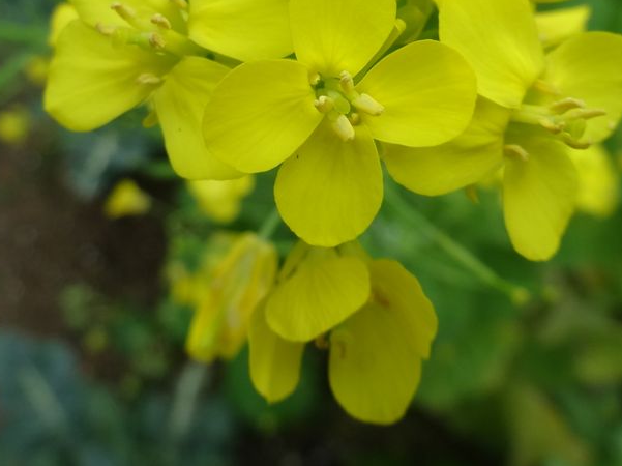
Prompt: How far apart are the surface at column 280, row 116 and the green stem located at column 452, row 246 in real space, point to point in m?
Response: 0.03 metres

Prompt: How far apart are the surface at column 525, row 168 and the small yellow blossom located at column 337, row 103 in real space, point to point in m?
Response: 0.02 metres

Prompt: How far apart are the flower petal located at column 494, row 35 and the surface at column 308, row 153 in real space, point to point in m?
Response: 0.02 metres

